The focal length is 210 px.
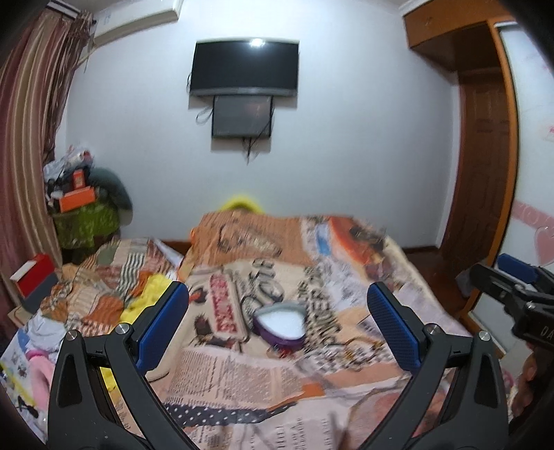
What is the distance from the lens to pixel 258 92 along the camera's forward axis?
48.15 inches

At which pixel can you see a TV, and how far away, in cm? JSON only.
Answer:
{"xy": [246, 68], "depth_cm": 115.0}

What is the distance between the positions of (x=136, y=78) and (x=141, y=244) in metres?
1.317

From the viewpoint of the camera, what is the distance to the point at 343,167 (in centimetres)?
153.8

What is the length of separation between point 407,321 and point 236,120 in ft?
4.701

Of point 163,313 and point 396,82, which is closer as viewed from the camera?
point 163,313

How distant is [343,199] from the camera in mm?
1627

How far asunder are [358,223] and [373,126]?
1016 mm

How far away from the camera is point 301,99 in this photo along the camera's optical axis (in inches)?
52.45

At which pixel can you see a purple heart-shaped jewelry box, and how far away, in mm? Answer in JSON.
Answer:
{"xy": [281, 326], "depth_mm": 334}

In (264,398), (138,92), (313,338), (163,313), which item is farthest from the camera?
(138,92)

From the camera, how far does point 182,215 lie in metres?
1.513

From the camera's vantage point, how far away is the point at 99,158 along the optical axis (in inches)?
48.99

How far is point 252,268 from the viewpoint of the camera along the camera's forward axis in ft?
1.806

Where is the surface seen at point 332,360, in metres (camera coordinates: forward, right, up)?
(0.253, 0.079, -0.199)

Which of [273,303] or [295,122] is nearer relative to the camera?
[273,303]

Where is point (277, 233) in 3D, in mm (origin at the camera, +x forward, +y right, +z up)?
(843, 0, -42)

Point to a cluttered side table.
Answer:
(82, 215)

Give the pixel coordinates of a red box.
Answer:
(33, 277)

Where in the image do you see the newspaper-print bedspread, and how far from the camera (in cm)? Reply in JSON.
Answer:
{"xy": [242, 373], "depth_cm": 23.9}

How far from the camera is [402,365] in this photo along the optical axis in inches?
2.54

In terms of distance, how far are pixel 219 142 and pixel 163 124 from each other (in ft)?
1.529
